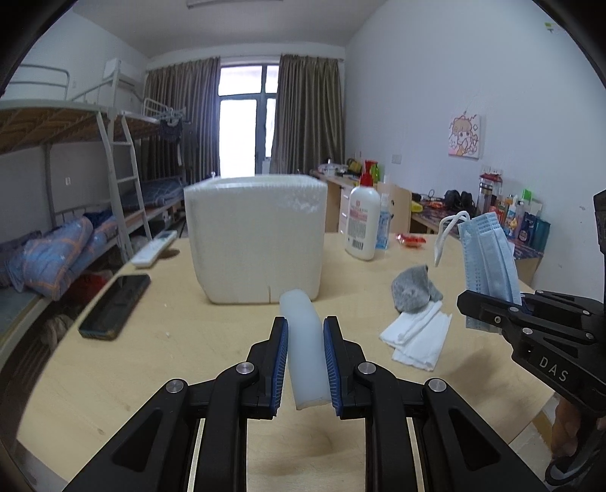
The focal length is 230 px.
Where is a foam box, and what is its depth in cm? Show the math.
Position in the image: (258, 238)
Opposite edges: (189, 239), (324, 239)
Span in pixels = 324 - 189 = 135 px
Physical span: about 16.8 cm
Distance = focal length * physical span / span in pixels = 230 * 16.8 / 135 = 28.6 cm
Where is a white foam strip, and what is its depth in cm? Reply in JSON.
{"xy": [305, 341], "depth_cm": 12.1}
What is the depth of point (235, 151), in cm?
330.8
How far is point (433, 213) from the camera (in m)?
1.005
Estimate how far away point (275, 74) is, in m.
2.827
